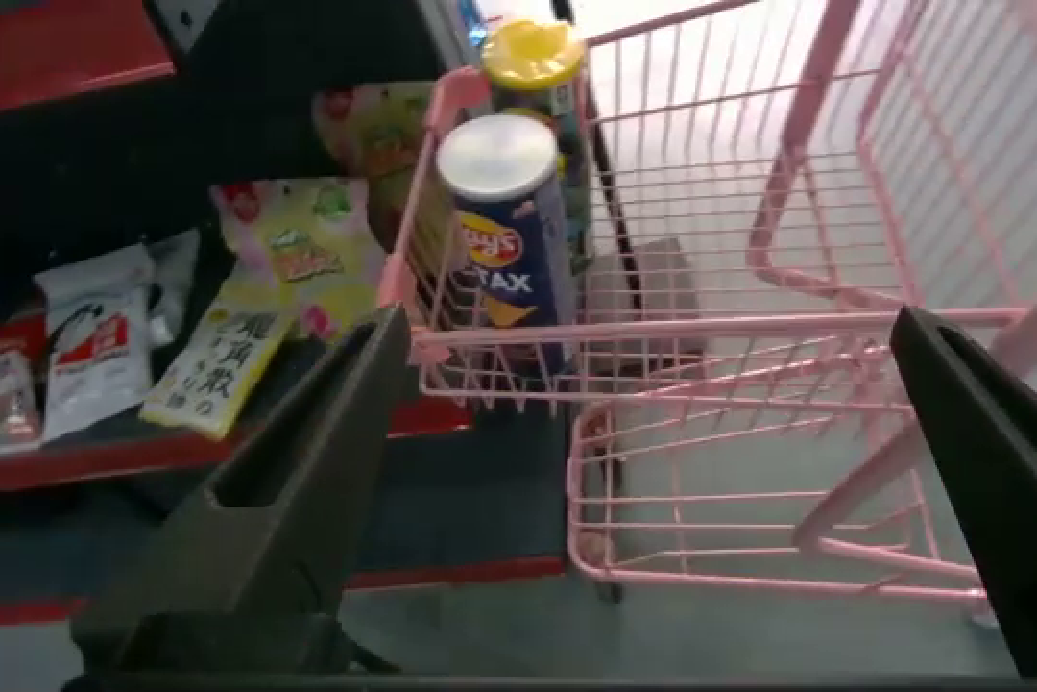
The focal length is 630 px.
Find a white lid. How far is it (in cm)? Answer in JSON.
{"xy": [498, 150], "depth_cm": 36.2}
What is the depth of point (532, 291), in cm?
42.2
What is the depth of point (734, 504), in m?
1.048
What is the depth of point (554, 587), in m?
1.031
